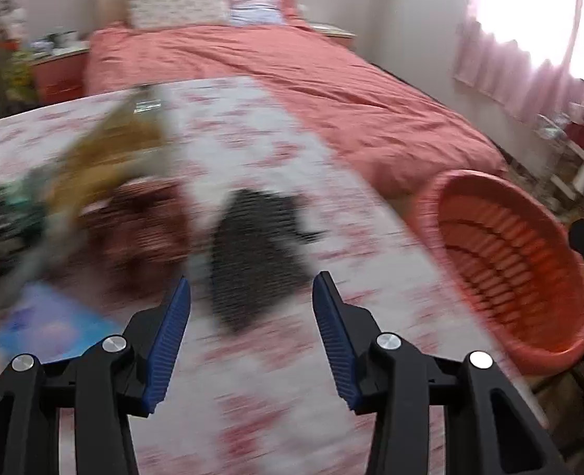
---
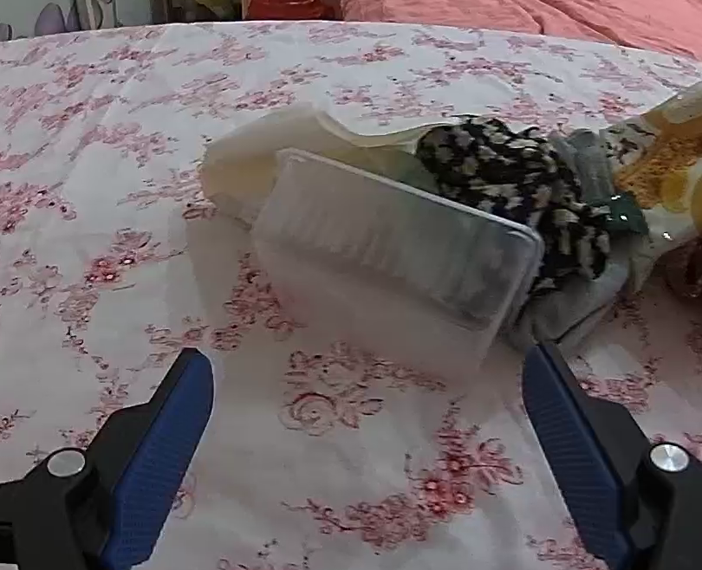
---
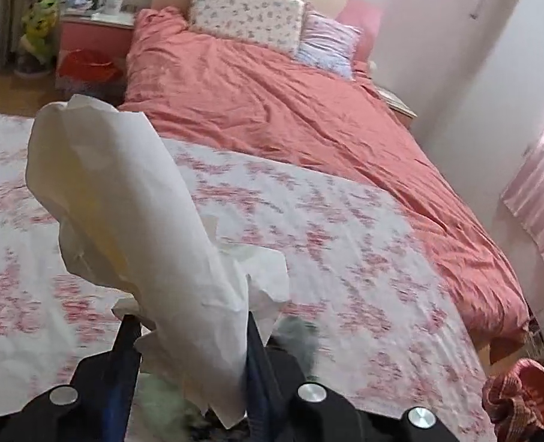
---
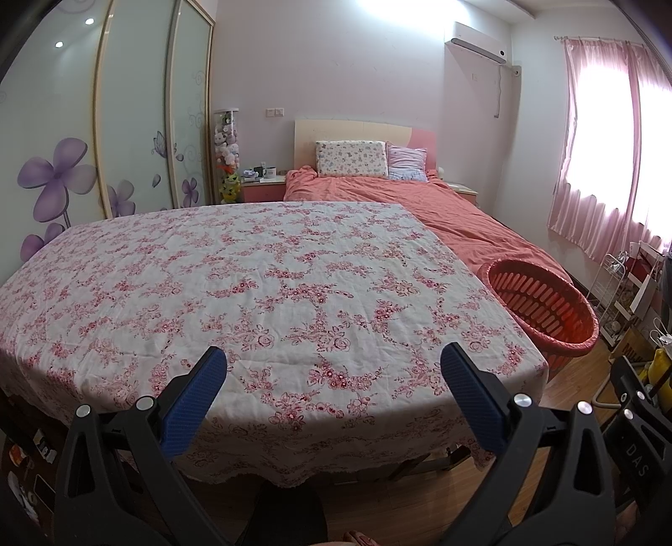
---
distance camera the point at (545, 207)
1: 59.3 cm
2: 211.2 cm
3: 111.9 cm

2: 211.2 cm

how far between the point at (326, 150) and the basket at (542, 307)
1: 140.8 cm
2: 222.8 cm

2: 222.8 cm

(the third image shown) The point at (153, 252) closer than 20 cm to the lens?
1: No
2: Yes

2: Yes

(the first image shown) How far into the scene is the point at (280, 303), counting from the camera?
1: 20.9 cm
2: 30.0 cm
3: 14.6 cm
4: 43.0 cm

1: 20.9 cm

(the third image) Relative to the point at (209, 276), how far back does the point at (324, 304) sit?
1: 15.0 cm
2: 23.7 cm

2: 23.7 cm

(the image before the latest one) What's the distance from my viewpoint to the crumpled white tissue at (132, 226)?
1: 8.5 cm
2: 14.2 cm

1: 8.5 cm

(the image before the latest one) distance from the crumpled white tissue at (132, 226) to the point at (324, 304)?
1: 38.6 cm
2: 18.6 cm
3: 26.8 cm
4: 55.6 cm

3: 26.8 cm

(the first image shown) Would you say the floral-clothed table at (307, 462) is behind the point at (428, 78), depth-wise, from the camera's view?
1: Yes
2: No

2: No

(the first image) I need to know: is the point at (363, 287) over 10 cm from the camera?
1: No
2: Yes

2: Yes

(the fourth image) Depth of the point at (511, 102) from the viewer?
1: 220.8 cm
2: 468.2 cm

1: 220.8 cm

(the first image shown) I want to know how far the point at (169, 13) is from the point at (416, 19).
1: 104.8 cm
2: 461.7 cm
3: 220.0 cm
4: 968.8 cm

3: 220.0 cm

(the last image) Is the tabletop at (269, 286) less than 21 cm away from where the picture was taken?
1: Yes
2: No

2: No

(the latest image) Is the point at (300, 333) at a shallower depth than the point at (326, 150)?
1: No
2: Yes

2: Yes

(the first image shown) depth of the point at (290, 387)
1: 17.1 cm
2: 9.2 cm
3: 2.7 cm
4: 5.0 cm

1: 17.1 cm

